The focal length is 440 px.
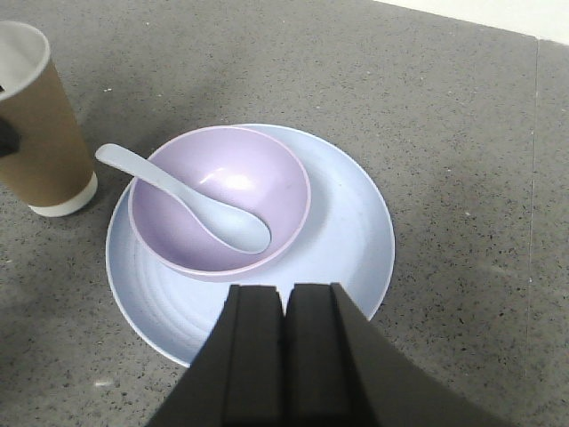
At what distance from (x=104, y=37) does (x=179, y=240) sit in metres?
0.308

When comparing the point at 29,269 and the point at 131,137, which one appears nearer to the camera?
the point at 29,269

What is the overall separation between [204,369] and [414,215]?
0.341 meters

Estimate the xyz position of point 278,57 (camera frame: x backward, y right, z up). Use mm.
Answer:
(-511, -7, 164)

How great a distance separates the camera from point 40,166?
0.308m

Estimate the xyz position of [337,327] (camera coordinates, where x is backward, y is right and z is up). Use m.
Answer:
(-0.096, 0.011, -0.028)

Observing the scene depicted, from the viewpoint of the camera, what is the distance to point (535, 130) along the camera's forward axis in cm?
46.0

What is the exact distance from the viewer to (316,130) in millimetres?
448

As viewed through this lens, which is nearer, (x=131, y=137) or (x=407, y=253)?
(x=407, y=253)

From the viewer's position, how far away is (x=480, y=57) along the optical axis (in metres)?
0.524

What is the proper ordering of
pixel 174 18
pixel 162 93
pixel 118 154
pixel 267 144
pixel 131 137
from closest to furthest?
1. pixel 118 154
2. pixel 267 144
3. pixel 131 137
4. pixel 162 93
5. pixel 174 18

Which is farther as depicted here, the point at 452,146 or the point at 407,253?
the point at 452,146

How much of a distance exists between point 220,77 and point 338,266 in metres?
0.257

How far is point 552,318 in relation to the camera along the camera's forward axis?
346 millimetres

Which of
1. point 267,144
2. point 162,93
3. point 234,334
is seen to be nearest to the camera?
point 234,334

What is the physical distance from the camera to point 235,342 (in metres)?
0.088

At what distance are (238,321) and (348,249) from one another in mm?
275

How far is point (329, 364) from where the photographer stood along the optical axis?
0.085 m

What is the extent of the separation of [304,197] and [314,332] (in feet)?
0.787

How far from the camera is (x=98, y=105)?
45.7 centimetres

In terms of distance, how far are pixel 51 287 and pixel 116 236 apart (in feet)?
0.209

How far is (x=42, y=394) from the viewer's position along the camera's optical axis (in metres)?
0.301

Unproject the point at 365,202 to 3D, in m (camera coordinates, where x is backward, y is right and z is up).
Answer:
(-0.376, 0.069, -0.003)
